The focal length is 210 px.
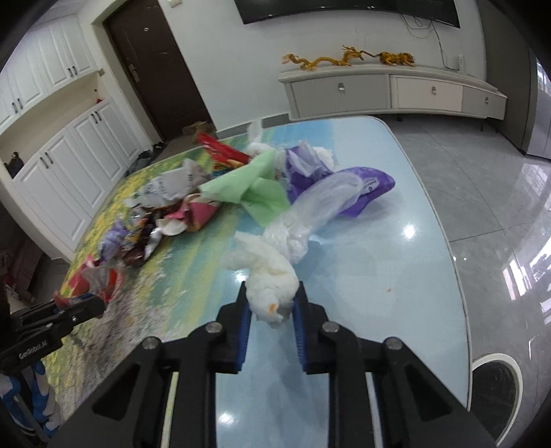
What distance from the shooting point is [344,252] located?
0.493ft

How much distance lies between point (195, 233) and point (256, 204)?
0.248ft

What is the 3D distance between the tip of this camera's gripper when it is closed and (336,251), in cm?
5.6

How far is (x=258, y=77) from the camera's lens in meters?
1.133

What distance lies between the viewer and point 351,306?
0.407 ft

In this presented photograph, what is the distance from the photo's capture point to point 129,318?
16.5 cm

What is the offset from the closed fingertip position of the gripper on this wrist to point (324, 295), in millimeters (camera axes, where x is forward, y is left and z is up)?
(5, -34, -6)

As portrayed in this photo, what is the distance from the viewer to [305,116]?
1.085 meters

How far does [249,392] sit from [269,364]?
0.024m

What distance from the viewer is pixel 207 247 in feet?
0.636

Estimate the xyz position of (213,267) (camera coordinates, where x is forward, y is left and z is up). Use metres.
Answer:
(0.176, 0.051, -0.031)

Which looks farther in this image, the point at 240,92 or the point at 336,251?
the point at 240,92

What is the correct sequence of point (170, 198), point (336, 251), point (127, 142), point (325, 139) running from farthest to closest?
point (127, 142)
point (325, 139)
point (170, 198)
point (336, 251)

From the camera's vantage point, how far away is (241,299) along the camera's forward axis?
0.101 metres

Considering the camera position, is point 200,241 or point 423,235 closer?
point 423,235

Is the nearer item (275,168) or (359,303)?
(359,303)

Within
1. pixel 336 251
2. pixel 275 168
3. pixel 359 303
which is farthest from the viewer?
pixel 275 168

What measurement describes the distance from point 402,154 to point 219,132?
1.572 meters

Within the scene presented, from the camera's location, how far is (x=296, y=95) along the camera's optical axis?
979 millimetres

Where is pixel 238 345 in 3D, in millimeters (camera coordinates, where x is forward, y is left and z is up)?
(73, 13, -44)

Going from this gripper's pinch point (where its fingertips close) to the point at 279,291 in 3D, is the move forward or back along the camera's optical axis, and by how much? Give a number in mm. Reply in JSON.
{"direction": "back", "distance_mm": 27}

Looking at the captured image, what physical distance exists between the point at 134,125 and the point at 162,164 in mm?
2102

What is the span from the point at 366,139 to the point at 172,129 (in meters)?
2.430

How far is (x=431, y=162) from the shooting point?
0.796 m

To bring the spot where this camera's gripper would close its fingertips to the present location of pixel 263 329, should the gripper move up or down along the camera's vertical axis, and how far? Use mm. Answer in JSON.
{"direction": "down", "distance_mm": 29}

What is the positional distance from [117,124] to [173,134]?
70.3cm

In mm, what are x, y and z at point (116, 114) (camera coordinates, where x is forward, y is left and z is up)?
(1518, 1644, 1235)
